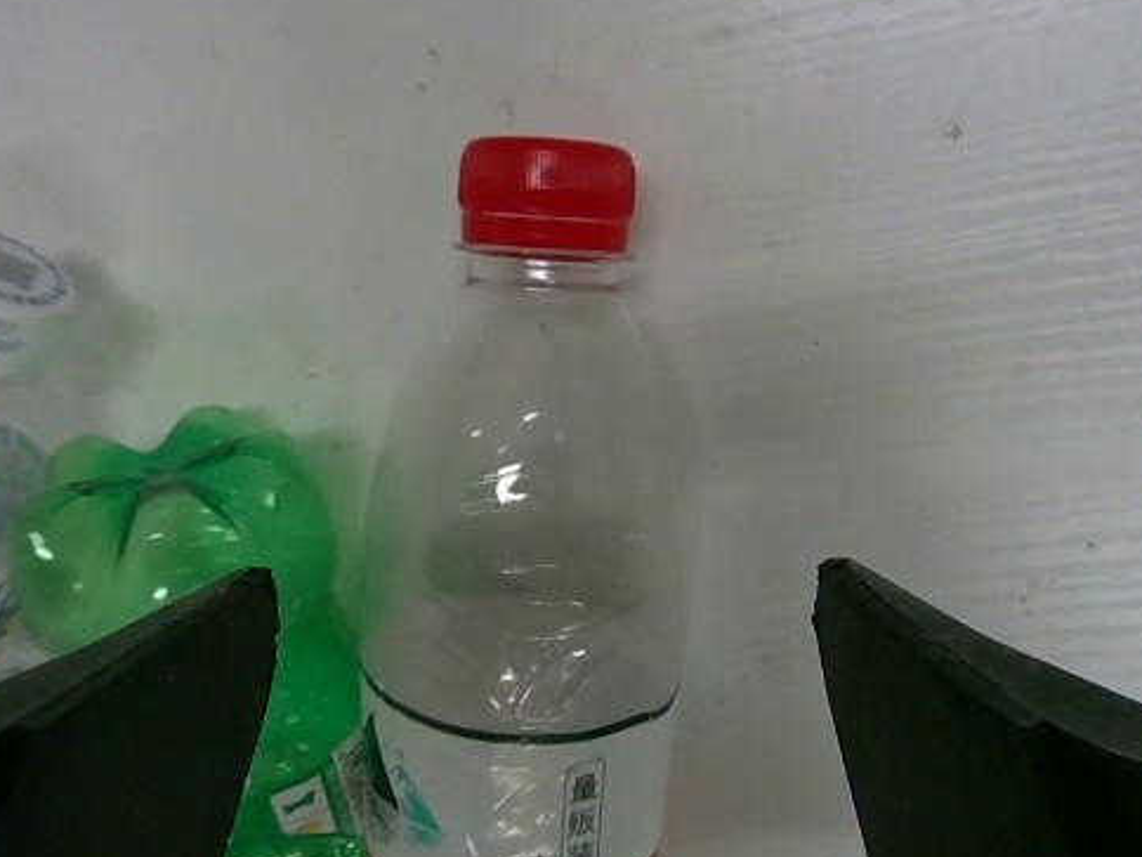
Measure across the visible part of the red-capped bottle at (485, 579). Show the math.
Actual span ≈ 7.0 cm
Opposite edges: (364, 574), (687, 590)
Span in the image = √((687 - 364)² + (590 - 574)²) = 323 px
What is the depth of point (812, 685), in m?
0.206
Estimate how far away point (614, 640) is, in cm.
17.2
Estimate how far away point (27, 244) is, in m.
0.224
